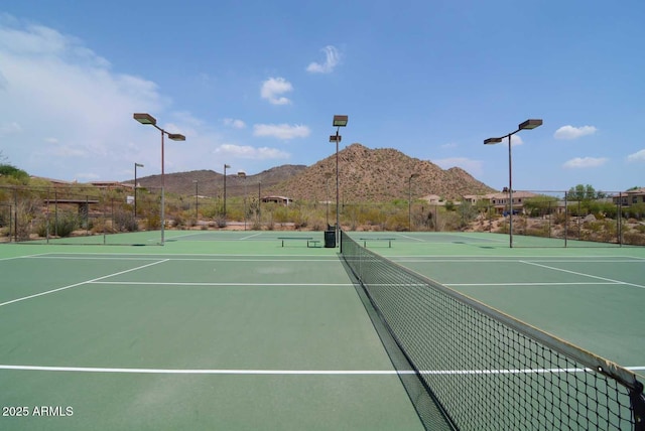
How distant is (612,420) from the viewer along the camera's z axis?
326 cm

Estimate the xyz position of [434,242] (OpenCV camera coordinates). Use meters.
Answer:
(7.12, 1.69, 21.69)

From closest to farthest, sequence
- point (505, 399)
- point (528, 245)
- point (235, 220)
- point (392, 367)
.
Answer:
point (505, 399), point (392, 367), point (528, 245), point (235, 220)

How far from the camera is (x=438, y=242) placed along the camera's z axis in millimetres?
21625

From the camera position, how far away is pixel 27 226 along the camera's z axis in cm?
2127

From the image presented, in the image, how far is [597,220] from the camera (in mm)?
28656

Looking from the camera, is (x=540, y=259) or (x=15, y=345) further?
(x=540, y=259)

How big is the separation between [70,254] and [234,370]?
47.5 ft

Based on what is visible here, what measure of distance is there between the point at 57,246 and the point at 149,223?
1310cm

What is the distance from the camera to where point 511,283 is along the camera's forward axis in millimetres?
9211

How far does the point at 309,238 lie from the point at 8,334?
61.5 ft

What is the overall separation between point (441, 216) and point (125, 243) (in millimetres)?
27171

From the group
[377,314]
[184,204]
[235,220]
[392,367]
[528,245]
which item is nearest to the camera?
[392,367]

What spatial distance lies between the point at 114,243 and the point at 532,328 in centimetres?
2177

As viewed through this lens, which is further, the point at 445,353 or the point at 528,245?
the point at 528,245

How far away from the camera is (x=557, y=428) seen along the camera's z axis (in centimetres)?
298

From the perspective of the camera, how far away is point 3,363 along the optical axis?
4.29 m

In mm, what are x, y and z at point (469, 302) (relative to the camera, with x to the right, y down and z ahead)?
(1318, 783, 3074)

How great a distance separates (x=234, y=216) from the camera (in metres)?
38.4

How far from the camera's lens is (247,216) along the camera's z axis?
122ft

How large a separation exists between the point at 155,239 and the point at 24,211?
29.3 feet

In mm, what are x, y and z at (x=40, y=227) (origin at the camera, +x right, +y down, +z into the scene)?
(-18925, 779, 22984)

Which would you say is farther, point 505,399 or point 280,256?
point 280,256
